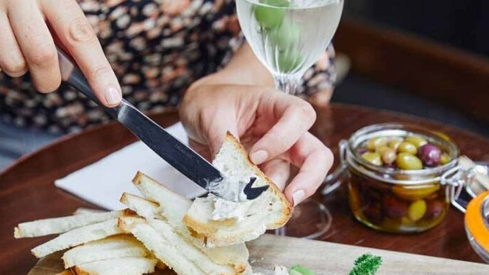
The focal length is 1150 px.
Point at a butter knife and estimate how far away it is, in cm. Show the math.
Position in the image: (163, 142)
Edges: (59, 65), (250, 199)
Apparent size = sqrt((250 - 59)^2 + (199 - 65)^2) = 233 px
Actual size ≈ 17.5 cm
Depth = focal length * actual size / apparent size = 1150 * 17.5 / 233 = 86.4 cm
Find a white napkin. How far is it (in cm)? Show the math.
Position in the image: (122, 173)
Edges: (56, 186), (175, 169)
Apparent size = sqrt((175 - 56)^2 + (186 - 169)^2) = 120 px
Actual size ≈ 10.8 cm
Depth = focal length * actual size / apparent size = 1150 * 10.8 / 120 = 103.5 cm
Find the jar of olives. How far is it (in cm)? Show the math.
Position in the image: (398, 176)
Edges: (338, 168), (461, 186)
Apparent size = sqrt((461 - 338)^2 + (186 - 168)^2) = 124 px
Actual size ≈ 10.2 cm
Depth = focal length * actual size / apparent size = 1150 * 10.2 / 124 = 94.6 cm
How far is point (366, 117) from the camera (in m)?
1.14
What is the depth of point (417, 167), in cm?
93.4
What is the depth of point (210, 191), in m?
0.86
